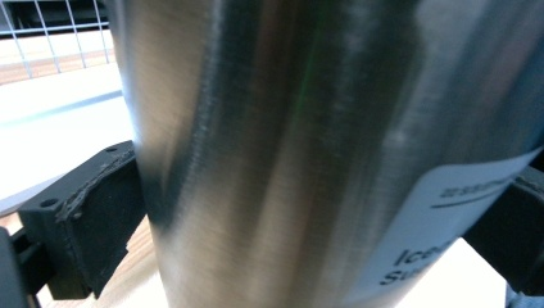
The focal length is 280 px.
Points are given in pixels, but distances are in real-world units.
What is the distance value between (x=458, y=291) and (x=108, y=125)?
0.911ft

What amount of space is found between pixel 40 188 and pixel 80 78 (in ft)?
0.503

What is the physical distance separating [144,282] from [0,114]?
0.626ft

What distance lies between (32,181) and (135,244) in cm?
7.7

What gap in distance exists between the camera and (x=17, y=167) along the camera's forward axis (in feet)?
0.588

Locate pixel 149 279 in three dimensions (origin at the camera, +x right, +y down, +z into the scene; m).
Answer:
(-0.066, 0.067, 0.149)

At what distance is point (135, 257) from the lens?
157 mm

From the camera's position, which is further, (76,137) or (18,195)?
(76,137)

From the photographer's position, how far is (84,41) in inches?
16.03

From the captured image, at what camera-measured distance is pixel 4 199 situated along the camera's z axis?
161 millimetres

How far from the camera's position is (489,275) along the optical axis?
0.179 m

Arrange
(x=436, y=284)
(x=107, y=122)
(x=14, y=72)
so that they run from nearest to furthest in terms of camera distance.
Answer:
(x=436, y=284)
(x=107, y=122)
(x=14, y=72)

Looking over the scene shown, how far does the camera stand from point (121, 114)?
241 mm

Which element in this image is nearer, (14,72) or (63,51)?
(14,72)

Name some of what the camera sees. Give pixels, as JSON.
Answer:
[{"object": "white label", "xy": [449, 225]}, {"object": "cup", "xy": [308, 148]}]

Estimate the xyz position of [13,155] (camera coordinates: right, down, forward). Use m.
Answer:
(-0.175, 0.001, 0.186)

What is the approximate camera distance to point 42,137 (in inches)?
8.03

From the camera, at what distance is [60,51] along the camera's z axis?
36.6 cm
